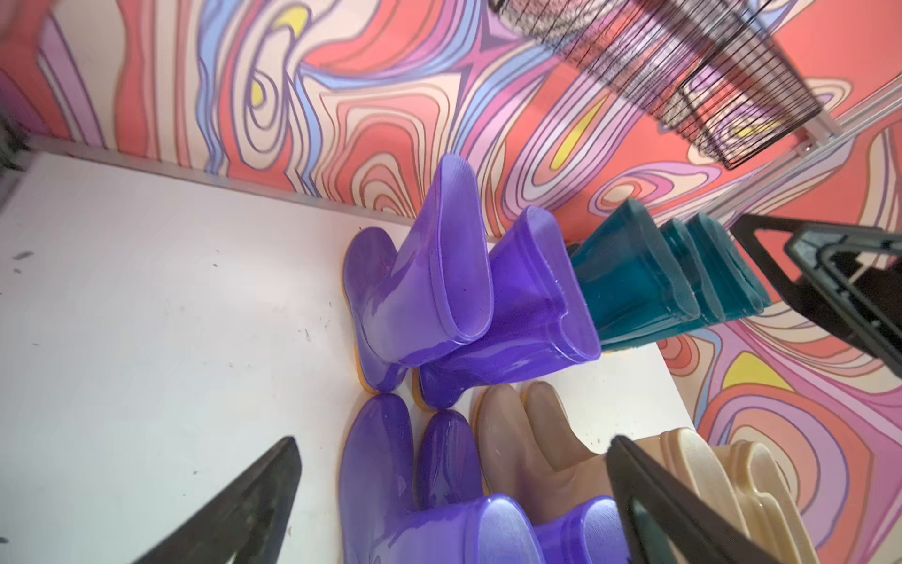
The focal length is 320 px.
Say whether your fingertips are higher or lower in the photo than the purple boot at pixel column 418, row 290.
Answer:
lower
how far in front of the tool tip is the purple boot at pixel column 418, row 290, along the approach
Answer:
149 millimetres
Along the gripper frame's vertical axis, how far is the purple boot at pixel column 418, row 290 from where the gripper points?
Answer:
down 30 millimetres
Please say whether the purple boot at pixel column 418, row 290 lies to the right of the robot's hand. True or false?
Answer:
false
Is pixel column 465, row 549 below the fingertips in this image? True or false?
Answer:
true
